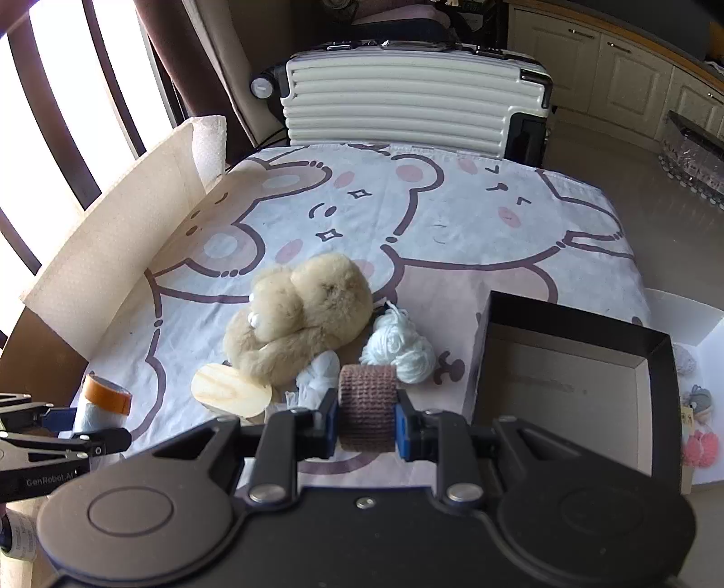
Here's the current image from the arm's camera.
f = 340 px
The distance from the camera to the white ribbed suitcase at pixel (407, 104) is 49.5cm.
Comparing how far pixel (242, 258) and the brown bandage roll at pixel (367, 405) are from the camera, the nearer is the brown bandage roll at pixel (367, 405).
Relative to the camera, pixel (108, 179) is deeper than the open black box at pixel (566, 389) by 17.2cm.
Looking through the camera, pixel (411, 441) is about 9.1cm away.
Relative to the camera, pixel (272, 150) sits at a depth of 61.3cm.
